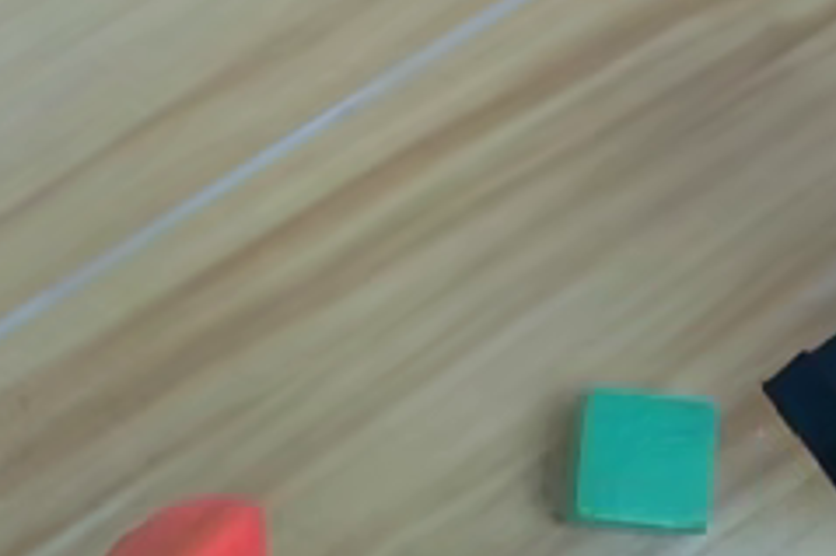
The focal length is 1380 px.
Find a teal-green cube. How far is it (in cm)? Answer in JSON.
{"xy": [638, 463], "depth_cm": 40.9}
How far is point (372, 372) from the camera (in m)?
0.44
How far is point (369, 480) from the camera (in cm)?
44.0
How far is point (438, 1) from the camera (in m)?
0.46
